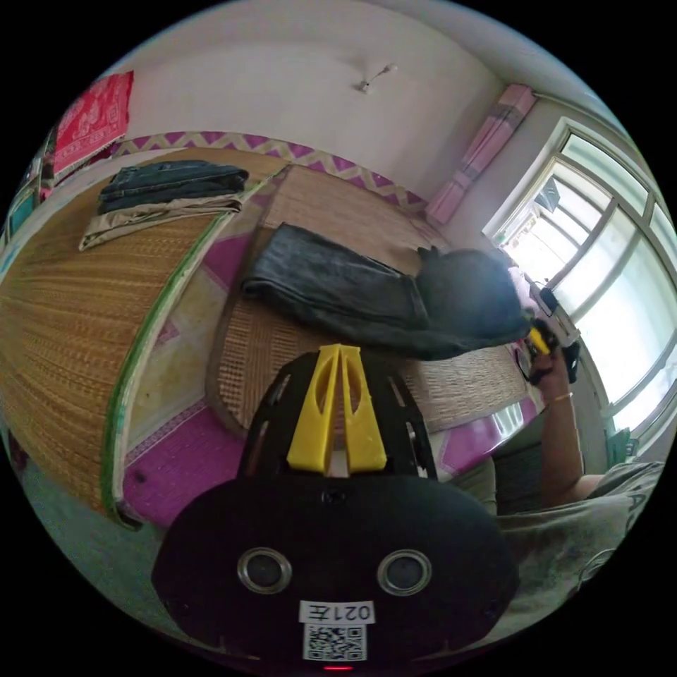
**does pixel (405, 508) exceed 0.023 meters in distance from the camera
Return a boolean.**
true

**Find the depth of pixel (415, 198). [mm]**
1612 millimeters

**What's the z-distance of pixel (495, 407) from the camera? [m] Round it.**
0.39 meters

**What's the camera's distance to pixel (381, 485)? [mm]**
49 millimeters

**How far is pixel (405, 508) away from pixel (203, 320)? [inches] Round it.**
12 inches

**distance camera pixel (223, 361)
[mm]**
210 millimeters

